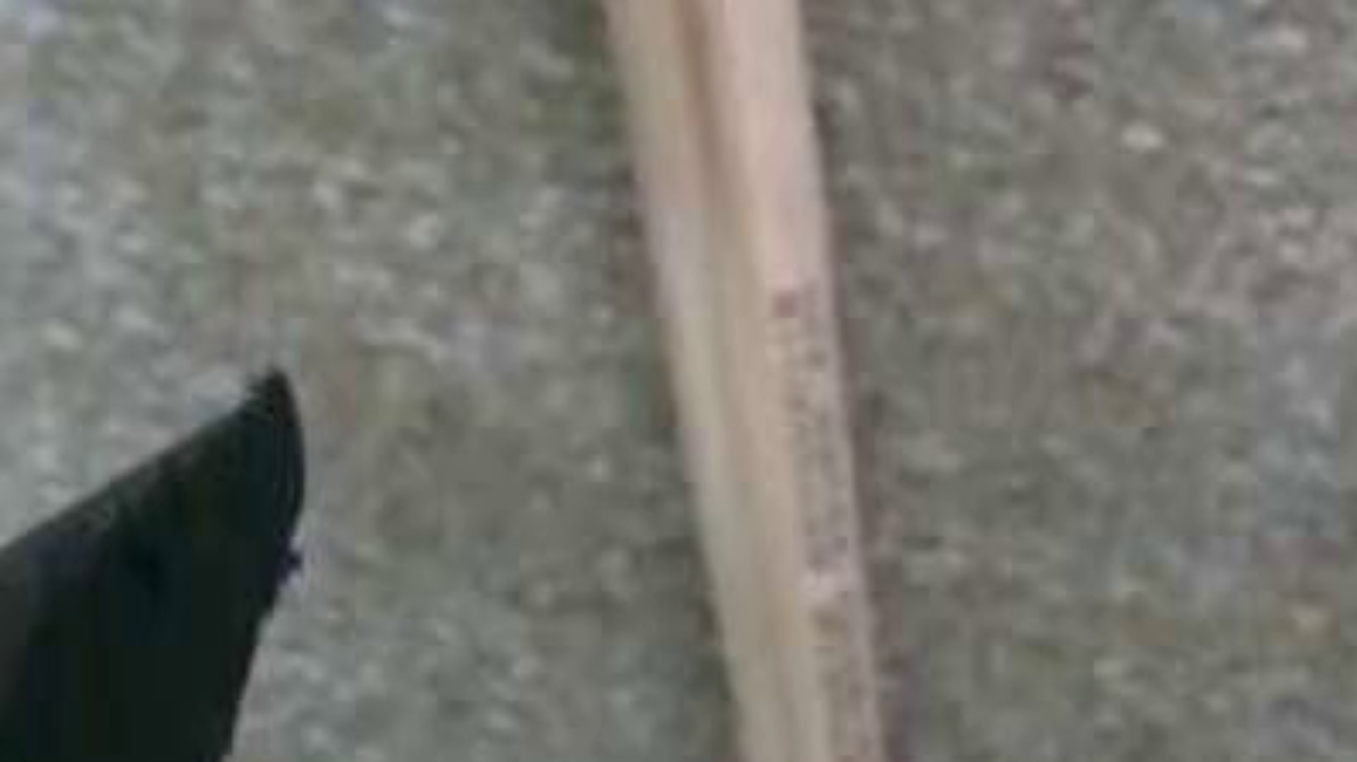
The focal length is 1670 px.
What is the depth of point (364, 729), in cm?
16.7
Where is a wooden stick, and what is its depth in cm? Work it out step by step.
Location: (733, 254)
Edges: (655, 291), (832, 269)
Apparent size = √((832 - 655)² + (291 - 269)²) = 178 px
Physical size ≈ 1.5 cm
Distance = focal length · physical size / apparent size = 1670 · 1.5 / 178 = 14.1 cm
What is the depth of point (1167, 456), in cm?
14.2
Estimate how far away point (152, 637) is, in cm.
10.2
